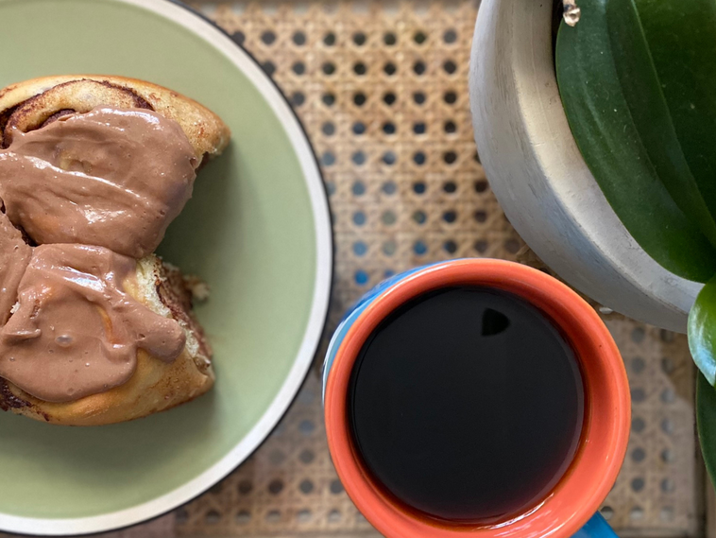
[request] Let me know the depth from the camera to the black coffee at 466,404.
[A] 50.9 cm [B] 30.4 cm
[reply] B
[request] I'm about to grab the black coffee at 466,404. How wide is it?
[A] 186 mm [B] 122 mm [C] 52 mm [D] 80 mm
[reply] D
